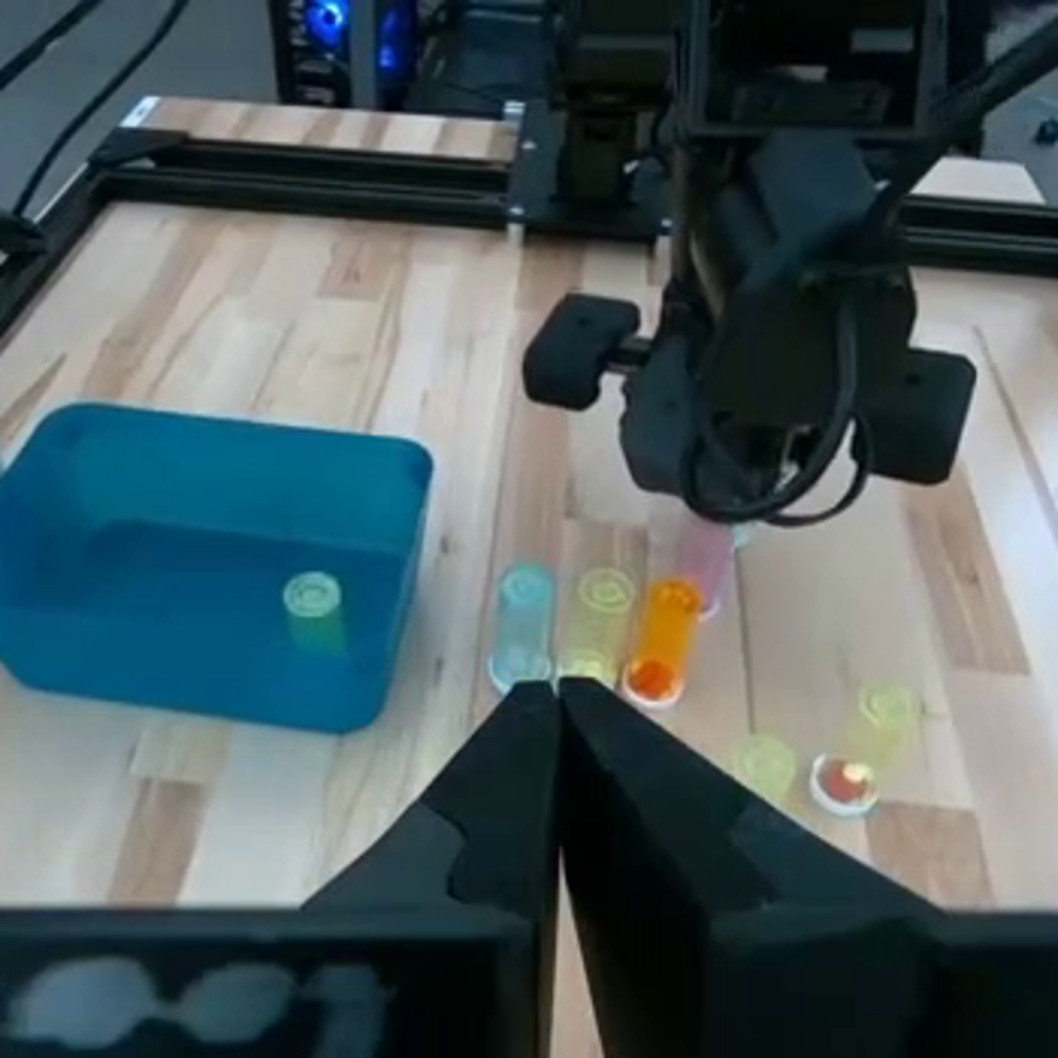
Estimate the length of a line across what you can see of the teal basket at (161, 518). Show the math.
True span ~ 13.4 cm
Edges: (158, 704), (200, 417)
Span in the image = sqrt((200 - 158)**2 + (704 - 417)**2) = 290 px
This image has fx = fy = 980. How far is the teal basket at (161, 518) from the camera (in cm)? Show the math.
Depth = focal length * true span / span in the image = 980 * 13.4 / 290 = 45.3 cm
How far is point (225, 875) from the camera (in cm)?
36.9
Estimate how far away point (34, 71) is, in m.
3.034
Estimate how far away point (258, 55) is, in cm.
309.0
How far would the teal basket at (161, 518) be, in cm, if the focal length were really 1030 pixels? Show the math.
Depth = focal length * true span / span in the image = 1030 * 13.4 / 290 = 47.6 cm
